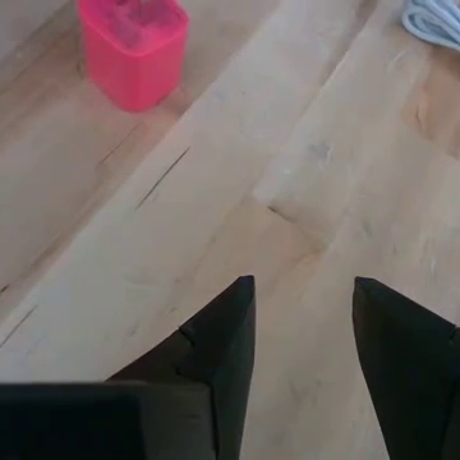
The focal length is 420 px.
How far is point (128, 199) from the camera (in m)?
0.172
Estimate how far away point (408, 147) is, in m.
0.227
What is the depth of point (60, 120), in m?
0.175
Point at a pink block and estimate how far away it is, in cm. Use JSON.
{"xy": [134, 30], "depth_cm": 15.6}
